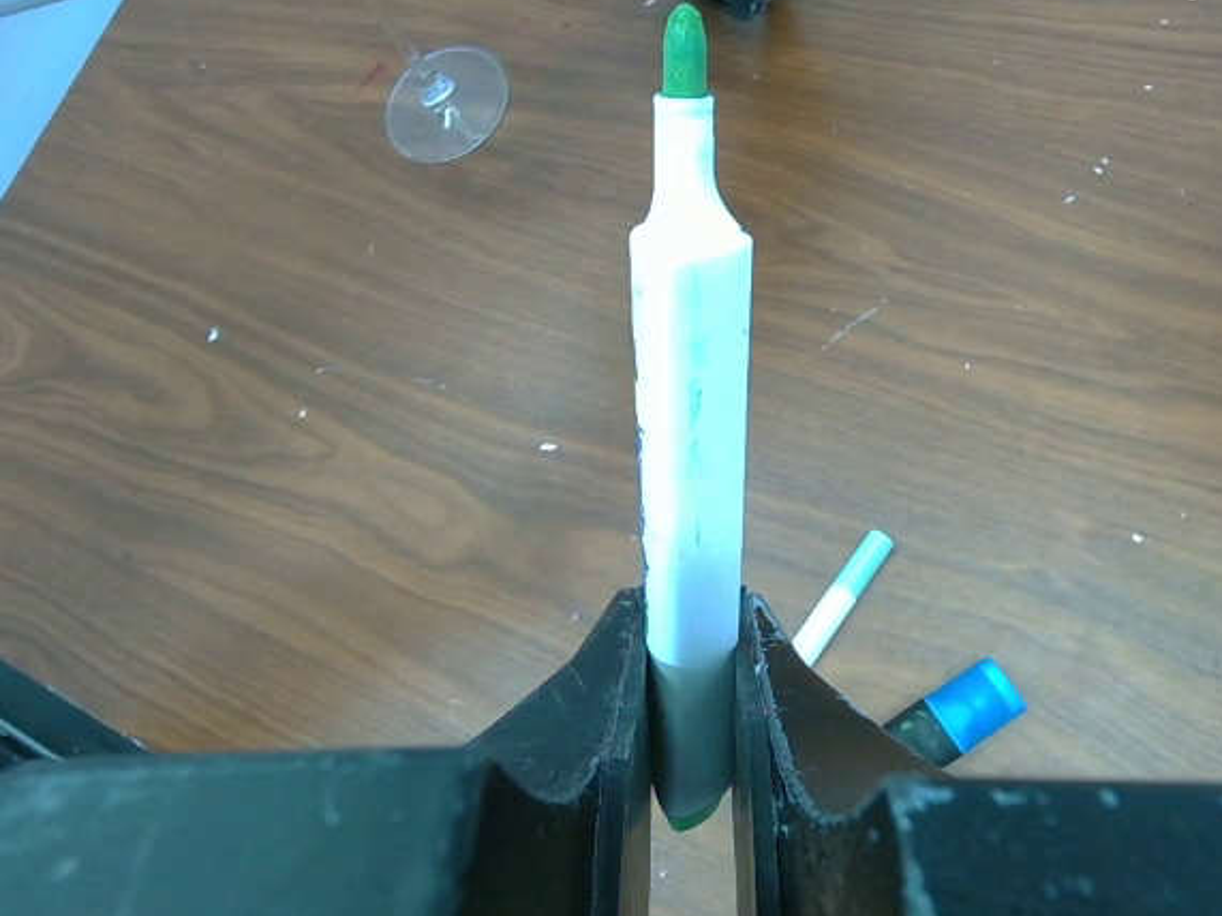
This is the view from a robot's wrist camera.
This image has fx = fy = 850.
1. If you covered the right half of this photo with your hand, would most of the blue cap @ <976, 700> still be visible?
no
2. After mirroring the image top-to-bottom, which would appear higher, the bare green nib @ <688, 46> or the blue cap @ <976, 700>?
the blue cap
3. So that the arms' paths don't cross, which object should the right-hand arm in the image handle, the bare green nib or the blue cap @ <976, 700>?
the blue cap
